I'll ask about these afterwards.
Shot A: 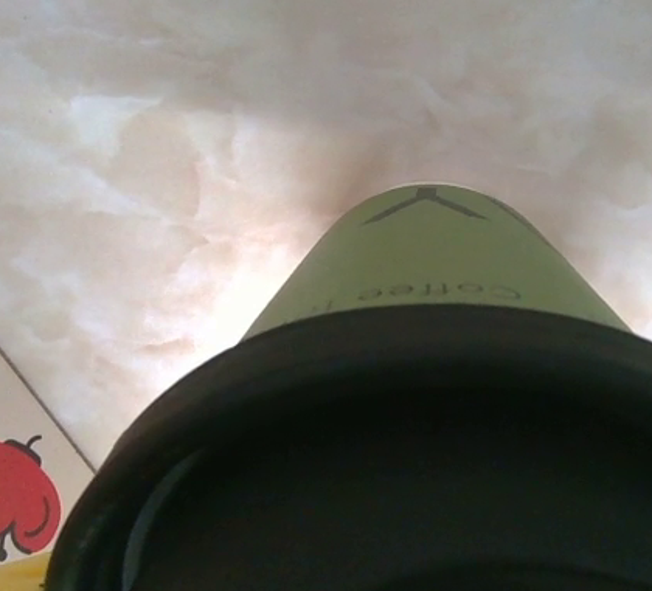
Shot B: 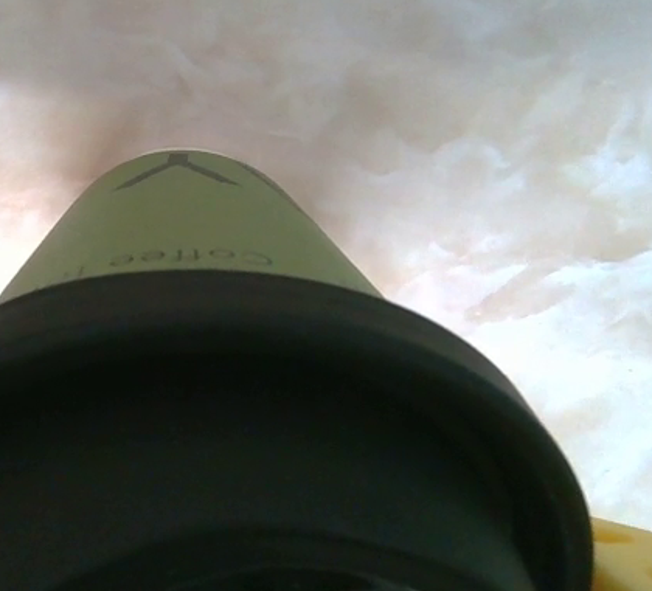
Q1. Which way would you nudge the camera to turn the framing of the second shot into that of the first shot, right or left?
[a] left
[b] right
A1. [a]

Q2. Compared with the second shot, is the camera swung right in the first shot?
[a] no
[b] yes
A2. [a]

